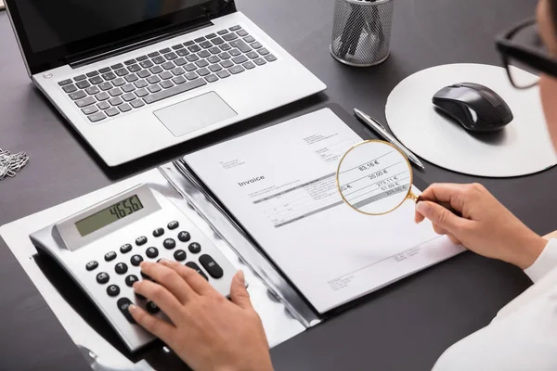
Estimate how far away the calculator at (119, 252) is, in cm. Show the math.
Edge pixels: (50, 224), (155, 340)
Physical size ≈ 18.6 cm
Size in the image = sqrt((155 - 50)^2 + (340 - 224)^2) = 156 px
Focal length ≈ 630 px
Depth = focal length * physical size / size in the image = 630 * 18.6 / 156 = 75.1 cm
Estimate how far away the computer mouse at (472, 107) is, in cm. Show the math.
Edge pixels: (446, 86), (503, 127)
Physical size ≈ 10.8 cm
Size in the image = sqrt((503 - 446)^2 + (127 - 86)^2) = 70 px
Depth = focal length * physical size / size in the image = 630 * 10.8 / 70 = 97.2 cm
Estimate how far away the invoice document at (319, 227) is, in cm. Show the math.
Edge pixels: (181, 161), (463, 249)
Physical size ≈ 39.4 cm
Size in the image = sqrt((463 - 181)^2 + (249 - 161)^2) = 295 px
Depth = focal length * physical size / size in the image = 630 * 39.4 / 295 = 84.1 cm
